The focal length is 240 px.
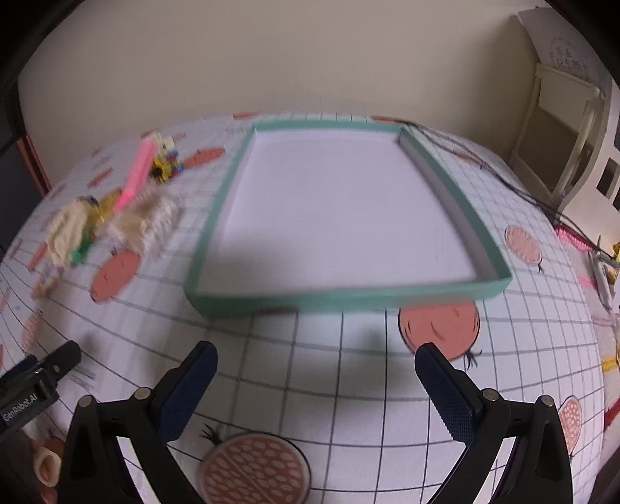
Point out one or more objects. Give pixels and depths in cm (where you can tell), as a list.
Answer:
- shallow green-rimmed tray [341, 296]: 13.6 cm
- white chair [585, 137]

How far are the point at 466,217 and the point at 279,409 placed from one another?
229 mm

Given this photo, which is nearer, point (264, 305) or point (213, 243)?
point (264, 305)

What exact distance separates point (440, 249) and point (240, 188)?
0.215 meters

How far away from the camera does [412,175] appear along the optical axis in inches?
10.47

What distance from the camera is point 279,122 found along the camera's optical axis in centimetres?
29.8

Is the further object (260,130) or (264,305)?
(260,130)

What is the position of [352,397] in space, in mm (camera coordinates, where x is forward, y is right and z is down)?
(127, 23, 73)

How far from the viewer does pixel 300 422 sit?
0.118m

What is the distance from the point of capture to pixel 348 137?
1.041 ft

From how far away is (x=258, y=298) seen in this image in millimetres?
133

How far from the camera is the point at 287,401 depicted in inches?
4.92

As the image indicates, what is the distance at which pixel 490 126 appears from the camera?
36.9cm

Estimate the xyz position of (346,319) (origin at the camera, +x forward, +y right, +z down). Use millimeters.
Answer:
(157, 21, 31)

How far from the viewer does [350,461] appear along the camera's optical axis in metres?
0.102

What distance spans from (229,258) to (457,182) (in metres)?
0.304

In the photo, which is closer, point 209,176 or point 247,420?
point 247,420

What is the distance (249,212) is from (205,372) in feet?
0.544
